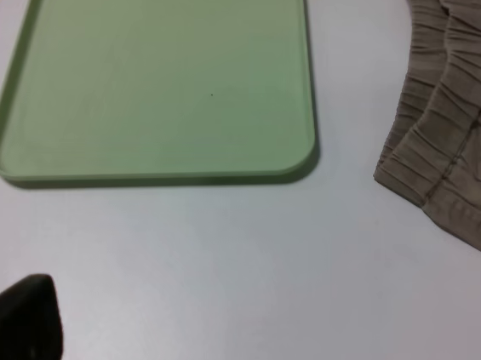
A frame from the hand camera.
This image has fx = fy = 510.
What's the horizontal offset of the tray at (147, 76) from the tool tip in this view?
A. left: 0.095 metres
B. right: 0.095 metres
A
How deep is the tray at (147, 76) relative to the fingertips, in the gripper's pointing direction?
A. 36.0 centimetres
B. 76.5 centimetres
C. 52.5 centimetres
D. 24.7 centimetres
A
